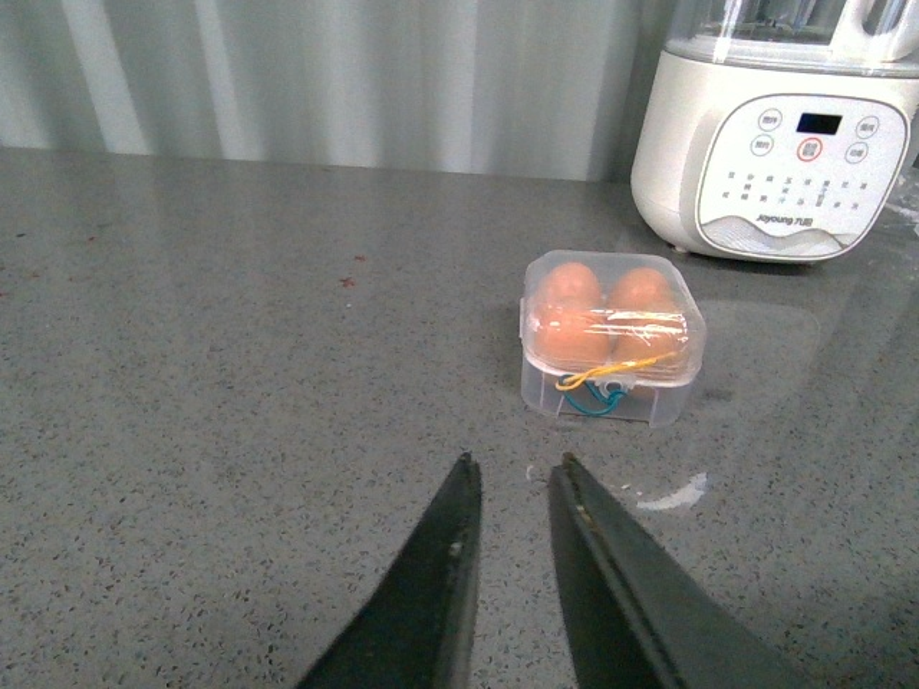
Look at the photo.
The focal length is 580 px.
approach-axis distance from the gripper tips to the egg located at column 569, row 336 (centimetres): 19.3
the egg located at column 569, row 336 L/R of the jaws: right
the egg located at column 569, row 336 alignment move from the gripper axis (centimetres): 5.1 to the right and 7.7 down
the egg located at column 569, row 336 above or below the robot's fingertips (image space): above
